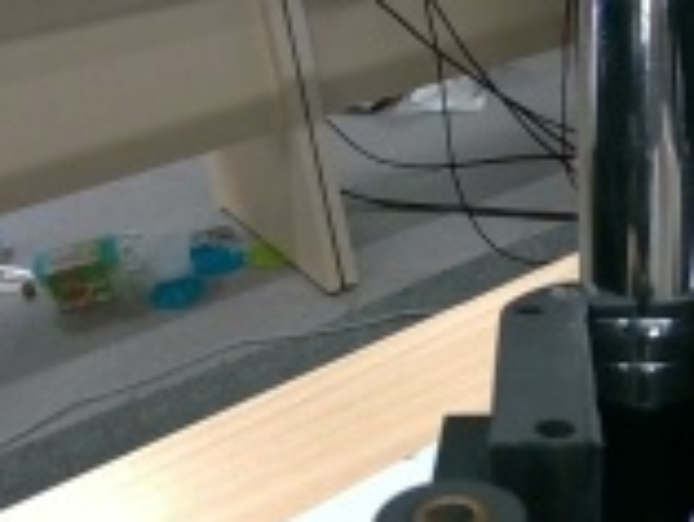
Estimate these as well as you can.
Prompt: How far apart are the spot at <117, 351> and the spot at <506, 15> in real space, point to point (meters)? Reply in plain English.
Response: The spot at <117, 351> and the spot at <506, 15> sit about 0.91 meters from each other.

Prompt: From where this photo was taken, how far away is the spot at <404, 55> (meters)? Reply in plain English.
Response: In this image, the depth of the spot at <404, 55> is roughly 1.66 meters.

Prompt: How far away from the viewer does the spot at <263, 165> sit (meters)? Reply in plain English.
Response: The range from the camera to the spot at <263, 165> is 1.88 meters.

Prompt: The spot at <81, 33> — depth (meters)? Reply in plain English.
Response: The distance from the camera to the spot at <81, 33> is 1.45 meters.

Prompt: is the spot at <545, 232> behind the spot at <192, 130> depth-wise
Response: yes

